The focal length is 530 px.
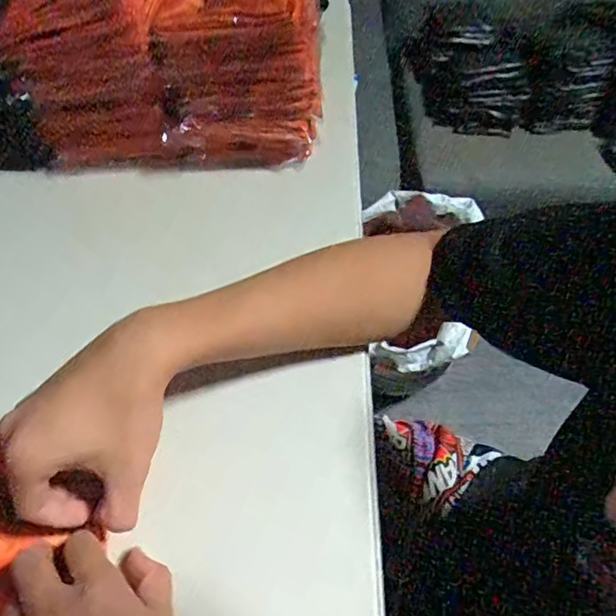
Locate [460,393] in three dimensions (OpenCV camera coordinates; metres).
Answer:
(0.321, 0.181, 1.135)

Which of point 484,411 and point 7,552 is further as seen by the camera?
point 484,411

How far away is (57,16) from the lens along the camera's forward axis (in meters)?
0.433

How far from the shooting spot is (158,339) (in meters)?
0.322

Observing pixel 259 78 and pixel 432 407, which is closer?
pixel 259 78

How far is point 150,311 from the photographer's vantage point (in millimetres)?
336

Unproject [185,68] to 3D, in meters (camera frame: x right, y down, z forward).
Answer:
(-0.106, -0.207, 0.448)

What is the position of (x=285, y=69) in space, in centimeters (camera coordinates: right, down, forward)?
(-2.0, -20.5, 45.0)

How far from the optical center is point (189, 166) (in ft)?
1.746

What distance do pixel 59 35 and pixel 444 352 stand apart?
0.616m

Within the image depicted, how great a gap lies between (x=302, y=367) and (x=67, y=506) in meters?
0.194

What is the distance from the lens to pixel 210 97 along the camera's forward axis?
46.9 centimetres

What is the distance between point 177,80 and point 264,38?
89 millimetres

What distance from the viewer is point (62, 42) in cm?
44.2

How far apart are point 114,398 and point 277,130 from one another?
0.310 m

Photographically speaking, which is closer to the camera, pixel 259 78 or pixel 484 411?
pixel 259 78

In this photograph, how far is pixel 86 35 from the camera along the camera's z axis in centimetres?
43.6

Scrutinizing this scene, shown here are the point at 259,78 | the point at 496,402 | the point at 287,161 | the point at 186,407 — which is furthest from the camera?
the point at 496,402

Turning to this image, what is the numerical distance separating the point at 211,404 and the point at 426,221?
59.9 cm

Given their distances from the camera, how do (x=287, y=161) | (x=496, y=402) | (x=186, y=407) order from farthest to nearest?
1. (x=496, y=402)
2. (x=287, y=161)
3. (x=186, y=407)

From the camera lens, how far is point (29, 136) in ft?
1.637

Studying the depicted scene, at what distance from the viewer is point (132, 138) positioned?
510 millimetres

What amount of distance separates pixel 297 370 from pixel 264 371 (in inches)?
1.07
